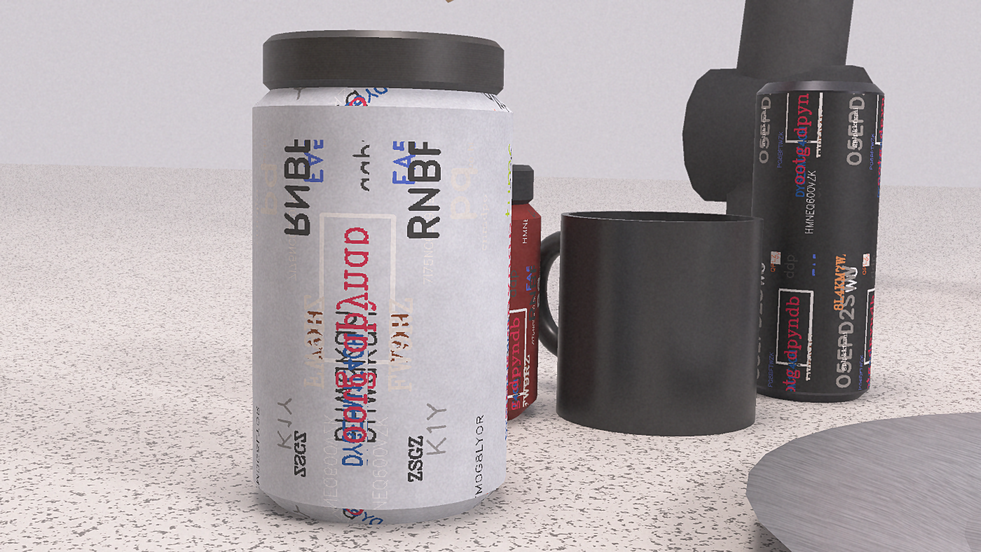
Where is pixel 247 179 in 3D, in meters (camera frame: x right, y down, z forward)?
(-0.766, -0.304, 3.860)

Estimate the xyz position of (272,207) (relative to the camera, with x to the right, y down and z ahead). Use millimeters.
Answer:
(-59, -19, 334)

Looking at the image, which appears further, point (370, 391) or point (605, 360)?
point (605, 360)

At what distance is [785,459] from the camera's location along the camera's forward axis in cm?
35.8

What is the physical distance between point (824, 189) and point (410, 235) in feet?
0.79

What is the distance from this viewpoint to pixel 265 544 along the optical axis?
1.042 feet

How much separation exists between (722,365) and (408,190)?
0.578ft

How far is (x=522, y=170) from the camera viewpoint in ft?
1.51

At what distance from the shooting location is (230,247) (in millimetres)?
1250

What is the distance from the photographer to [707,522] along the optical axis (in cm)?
34.4

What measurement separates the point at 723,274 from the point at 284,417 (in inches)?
7.25

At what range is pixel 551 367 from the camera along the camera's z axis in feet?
1.93

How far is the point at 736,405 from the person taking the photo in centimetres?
45.7

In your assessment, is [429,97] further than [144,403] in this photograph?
No

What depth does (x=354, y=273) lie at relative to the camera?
1.062 feet

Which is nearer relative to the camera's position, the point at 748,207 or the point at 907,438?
the point at 907,438
